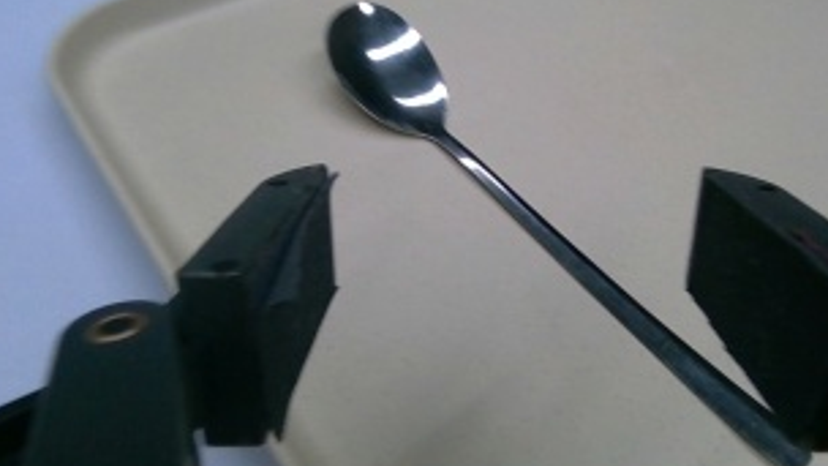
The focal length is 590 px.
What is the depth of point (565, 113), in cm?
21.2
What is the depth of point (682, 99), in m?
0.22
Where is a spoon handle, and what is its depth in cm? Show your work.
Position in the image: (742, 412)
Edges: (469, 174), (801, 465)
Apparent size = sqrt((801 - 469)**2 + (465 - 174)**2) = 441 px
Physical size ~ 11.7 cm
Depth = focal length * physical size / apparent size = 590 * 11.7 / 441 = 15.7 cm
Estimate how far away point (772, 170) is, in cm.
20.7
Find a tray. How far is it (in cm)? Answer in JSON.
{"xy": [682, 17], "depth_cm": 25.6}
